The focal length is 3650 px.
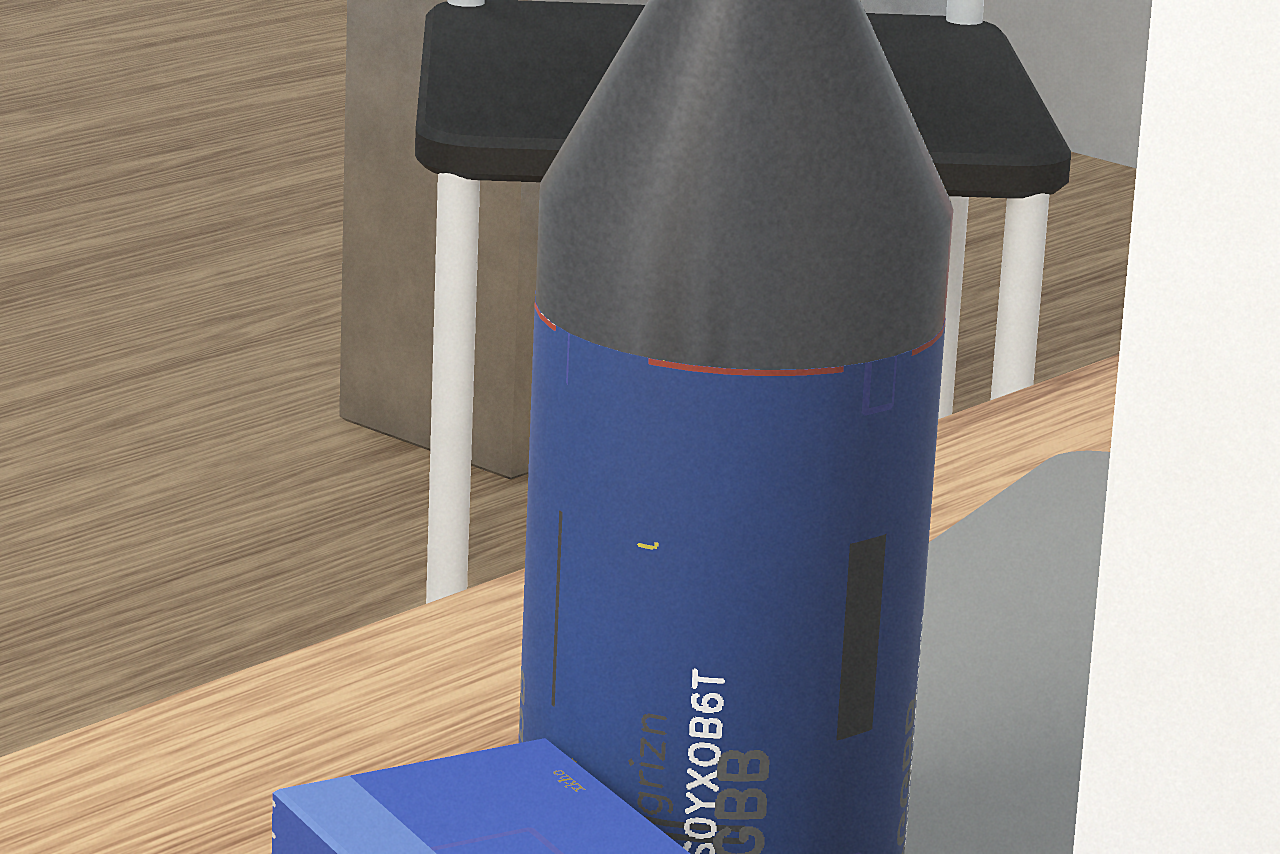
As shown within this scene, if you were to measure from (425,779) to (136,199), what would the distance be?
339.9cm

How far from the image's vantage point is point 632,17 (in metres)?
2.74

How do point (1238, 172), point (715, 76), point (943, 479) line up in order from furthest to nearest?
1. point (943, 479)
2. point (715, 76)
3. point (1238, 172)

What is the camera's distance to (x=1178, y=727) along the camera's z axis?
1.375ft

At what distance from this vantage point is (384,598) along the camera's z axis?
284.8cm

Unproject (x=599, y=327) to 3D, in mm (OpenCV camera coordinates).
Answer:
(-6, -14, 518)

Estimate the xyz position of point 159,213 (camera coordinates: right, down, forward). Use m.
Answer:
(-0.505, -0.224, 3.830)

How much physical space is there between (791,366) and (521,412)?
2588mm

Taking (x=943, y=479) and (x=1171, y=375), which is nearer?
(x=1171, y=375)

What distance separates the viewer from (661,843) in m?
0.51

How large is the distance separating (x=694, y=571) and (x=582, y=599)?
0.02 metres

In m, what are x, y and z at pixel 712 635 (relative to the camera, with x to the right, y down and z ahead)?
(0.010, 0.030, 0.525)

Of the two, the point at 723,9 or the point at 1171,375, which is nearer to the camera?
the point at 1171,375

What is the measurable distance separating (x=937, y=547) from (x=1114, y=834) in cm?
30.2

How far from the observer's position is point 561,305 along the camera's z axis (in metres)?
0.52

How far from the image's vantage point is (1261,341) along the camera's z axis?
0.40 m

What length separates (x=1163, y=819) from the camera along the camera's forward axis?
1.389 feet

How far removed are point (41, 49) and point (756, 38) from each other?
13.338 ft

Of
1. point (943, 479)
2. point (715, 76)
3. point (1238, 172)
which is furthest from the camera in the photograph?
point (943, 479)

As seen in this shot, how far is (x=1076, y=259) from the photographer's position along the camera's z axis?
382.2cm

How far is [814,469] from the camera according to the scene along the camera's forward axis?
51.8cm

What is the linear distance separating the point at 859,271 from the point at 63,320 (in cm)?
301.9

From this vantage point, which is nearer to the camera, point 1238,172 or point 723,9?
point 1238,172
